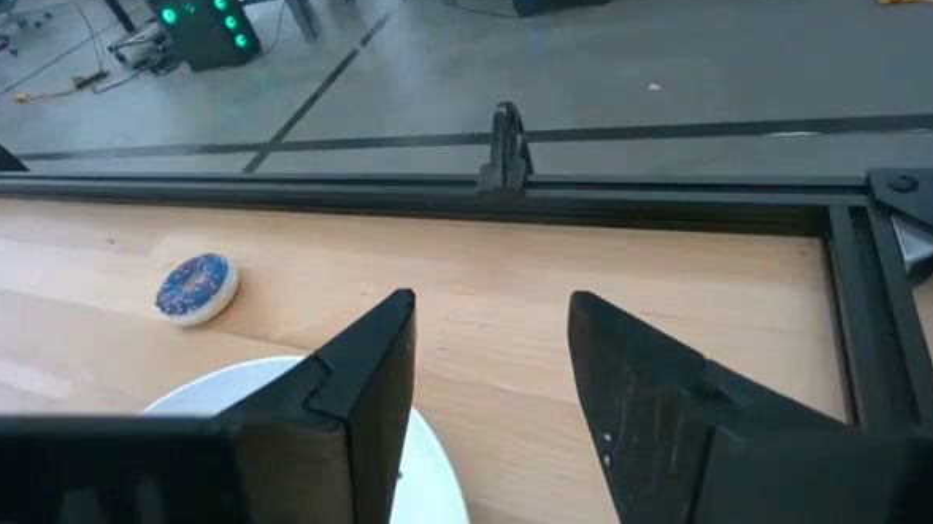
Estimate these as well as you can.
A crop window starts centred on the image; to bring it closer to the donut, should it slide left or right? left
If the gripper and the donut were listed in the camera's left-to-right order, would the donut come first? yes
